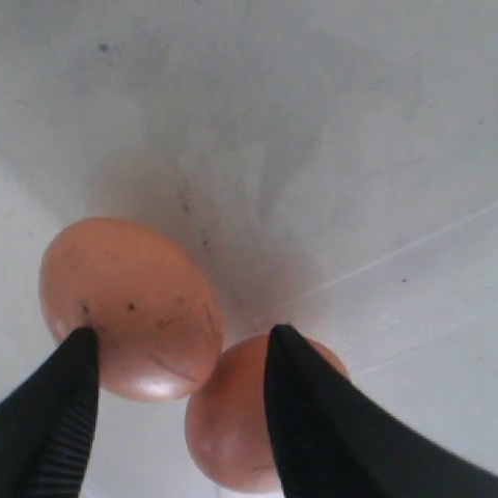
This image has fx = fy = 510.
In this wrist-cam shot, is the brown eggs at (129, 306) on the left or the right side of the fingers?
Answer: For the brown eggs at (129, 306), it's left.
